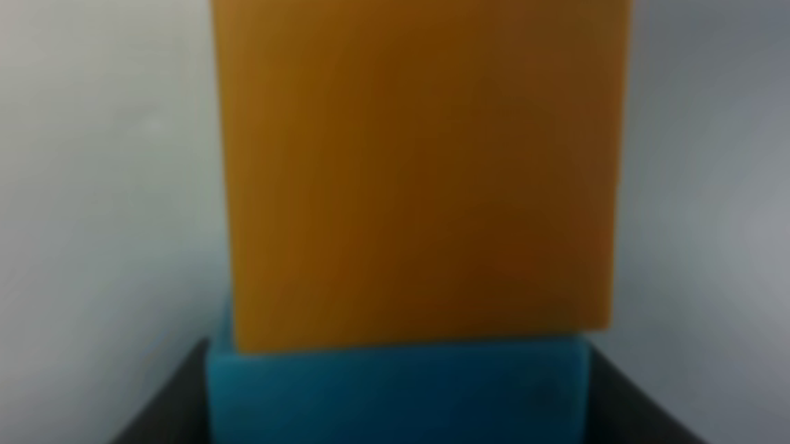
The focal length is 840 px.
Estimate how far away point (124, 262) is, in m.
0.120
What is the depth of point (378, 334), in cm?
8.6
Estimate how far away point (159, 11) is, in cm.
11.1
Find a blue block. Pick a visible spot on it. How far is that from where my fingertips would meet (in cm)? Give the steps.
Where the fingertips would meet: pixel (369, 372), depth ~ 12.0 cm
Blue block: pixel (397, 408), depth ~ 9.2 cm
Ahead = object depth - fingertip depth = 9.2 - 12.0 = -2.8 cm
Right of the fingertips ~ 0.3 cm
Down from the fingertips ~ -0.3 cm
Straight-line distance = sqrt(ahead**2 + right**2 + down**2) = sqrt((-2.8)**2 + 0.3**2 + (-0.3)**2) = 2.8 cm
